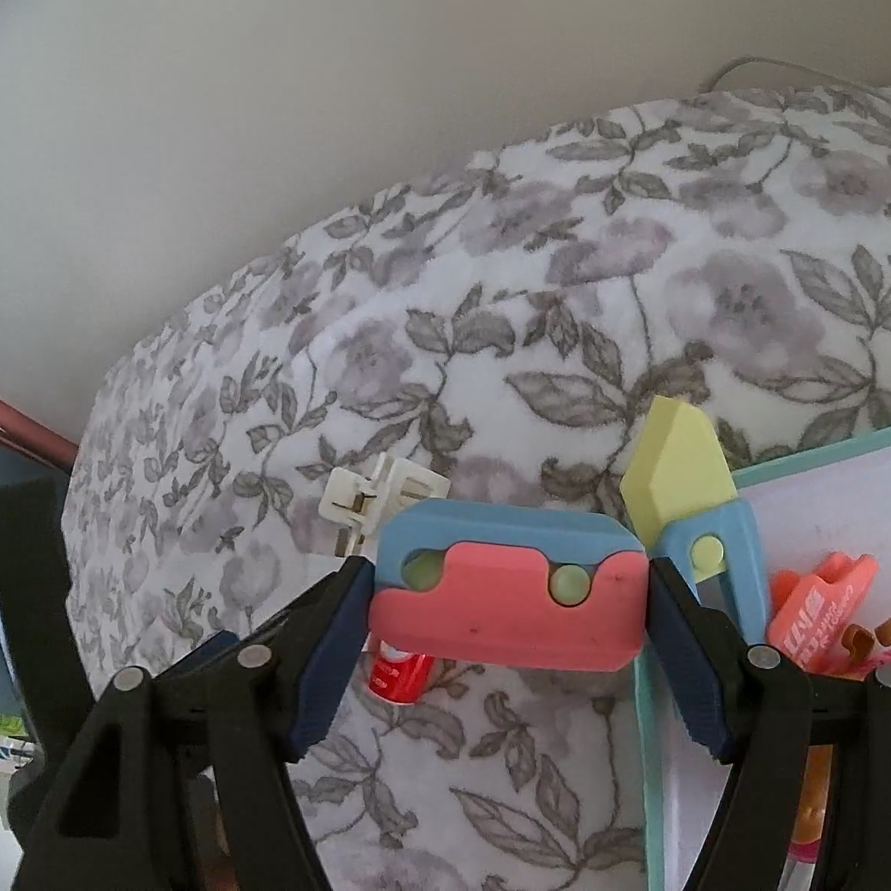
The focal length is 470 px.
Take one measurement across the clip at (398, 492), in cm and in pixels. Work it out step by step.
Actual size ≈ 5.6 cm
Edges: (325, 519), (442, 476)
Size in the image = √((442 − 325)² + (519 − 476)²) = 125 px
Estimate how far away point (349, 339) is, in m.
0.293
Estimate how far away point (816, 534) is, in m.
0.144
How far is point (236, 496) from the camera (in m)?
0.282
